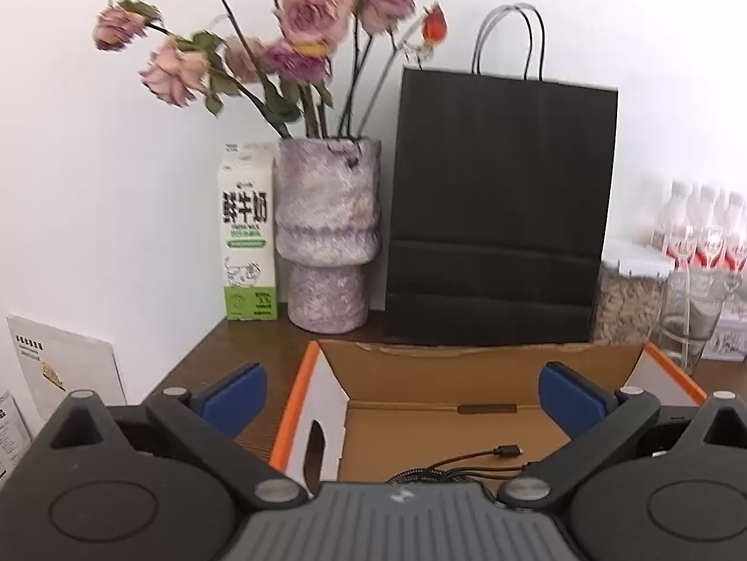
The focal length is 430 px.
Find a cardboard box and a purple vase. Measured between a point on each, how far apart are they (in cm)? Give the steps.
Cardboard box: at (370, 412), depth ~ 37.5 cm
Purple vase: at (328, 211), depth ~ 46.9 cm
Offset in the image plane ~ 20.1 cm
Depth offset = 46.9 - 37.5 = 9.4 cm
Distance = sqrt(offset in the image plane**2 + depth offset**2) = sqrt(20.1**2 + 9.4**2) = 22.2 cm
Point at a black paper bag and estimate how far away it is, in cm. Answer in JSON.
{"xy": [504, 167], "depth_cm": 45.7}
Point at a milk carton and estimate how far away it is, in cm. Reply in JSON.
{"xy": [246, 169], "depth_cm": 49.4}
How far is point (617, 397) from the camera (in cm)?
9.4
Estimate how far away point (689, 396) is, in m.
0.293
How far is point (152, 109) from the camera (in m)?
0.570
